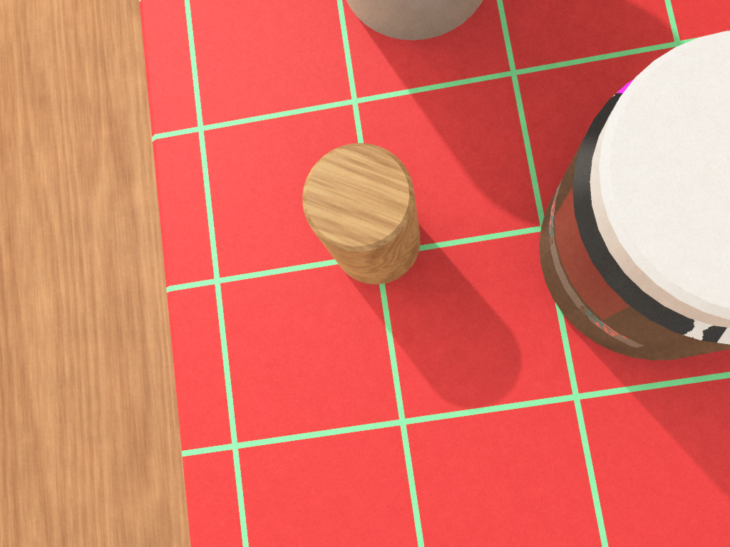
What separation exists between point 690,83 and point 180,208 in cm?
18.1

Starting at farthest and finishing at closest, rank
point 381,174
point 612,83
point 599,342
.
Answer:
point 612,83, point 599,342, point 381,174

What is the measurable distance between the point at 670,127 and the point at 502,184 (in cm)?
10.0

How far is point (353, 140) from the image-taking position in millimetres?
278

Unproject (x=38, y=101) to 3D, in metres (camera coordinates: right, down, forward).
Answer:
(-0.513, -0.271, 1.172)

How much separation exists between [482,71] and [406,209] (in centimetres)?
9.5

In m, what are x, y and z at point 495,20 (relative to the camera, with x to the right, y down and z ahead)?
(0.049, -0.095, 0.280)

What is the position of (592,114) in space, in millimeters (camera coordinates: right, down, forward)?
(83, -58, 270)

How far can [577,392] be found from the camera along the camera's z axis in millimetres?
254

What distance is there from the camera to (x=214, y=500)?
0.261 meters

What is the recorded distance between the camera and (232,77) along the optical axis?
11.31 inches

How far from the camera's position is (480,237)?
267mm

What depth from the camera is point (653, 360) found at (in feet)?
0.808

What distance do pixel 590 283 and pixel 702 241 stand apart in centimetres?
3.8

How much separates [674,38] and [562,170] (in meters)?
0.064

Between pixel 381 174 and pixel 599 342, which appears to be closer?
pixel 381 174

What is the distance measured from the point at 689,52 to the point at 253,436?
18.2 centimetres

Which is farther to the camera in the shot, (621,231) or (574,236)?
(574,236)

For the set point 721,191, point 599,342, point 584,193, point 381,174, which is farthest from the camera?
point 599,342

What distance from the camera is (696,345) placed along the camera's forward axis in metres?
0.191

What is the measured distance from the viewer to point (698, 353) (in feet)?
0.707

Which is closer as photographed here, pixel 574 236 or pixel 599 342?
pixel 574 236

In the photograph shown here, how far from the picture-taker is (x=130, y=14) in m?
1.182
